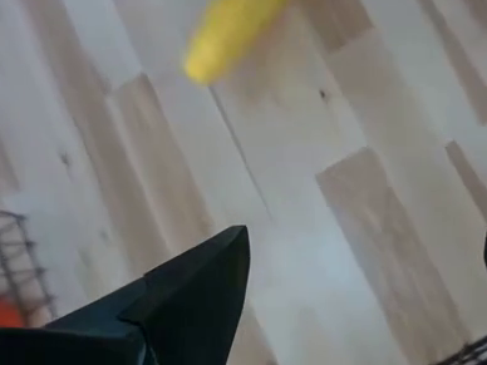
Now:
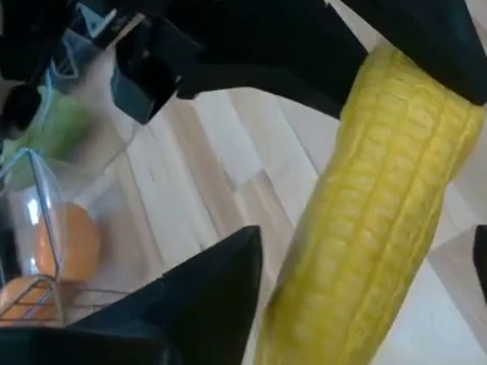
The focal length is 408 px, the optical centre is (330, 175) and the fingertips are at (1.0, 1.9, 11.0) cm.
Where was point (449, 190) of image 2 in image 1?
[342, 105]
